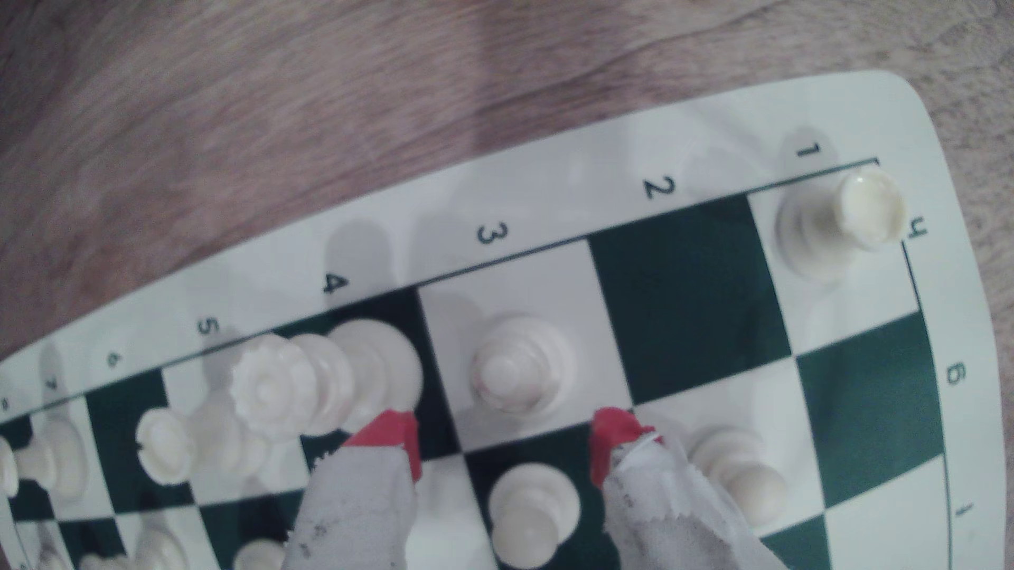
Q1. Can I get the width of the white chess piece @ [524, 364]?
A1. 0.9 in

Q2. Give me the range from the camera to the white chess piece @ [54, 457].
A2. 5.2 in

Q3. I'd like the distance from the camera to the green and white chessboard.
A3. 5.5 in

